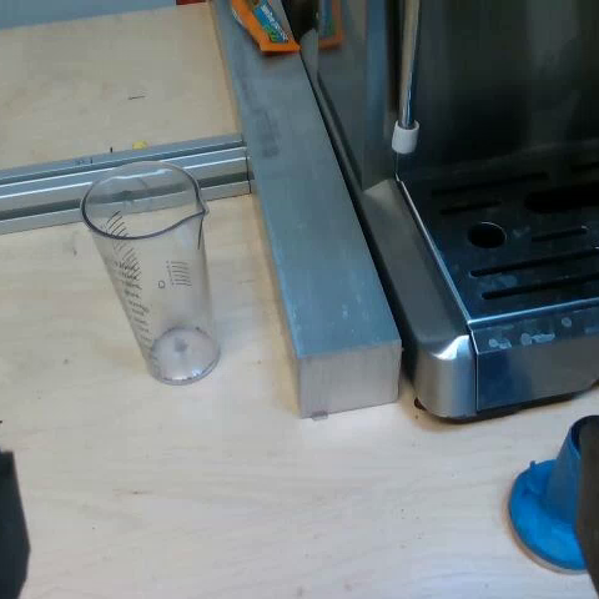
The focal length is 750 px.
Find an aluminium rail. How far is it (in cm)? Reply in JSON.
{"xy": [60, 189], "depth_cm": 48.7}
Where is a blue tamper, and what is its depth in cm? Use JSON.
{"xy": [542, 504], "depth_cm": 32.9}
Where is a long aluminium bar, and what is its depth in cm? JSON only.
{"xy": [316, 237], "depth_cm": 40.5}
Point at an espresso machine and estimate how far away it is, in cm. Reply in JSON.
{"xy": [534, 150], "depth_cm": 43.0}
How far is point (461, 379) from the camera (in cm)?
35.3
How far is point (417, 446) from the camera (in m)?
0.376
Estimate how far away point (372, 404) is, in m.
0.391
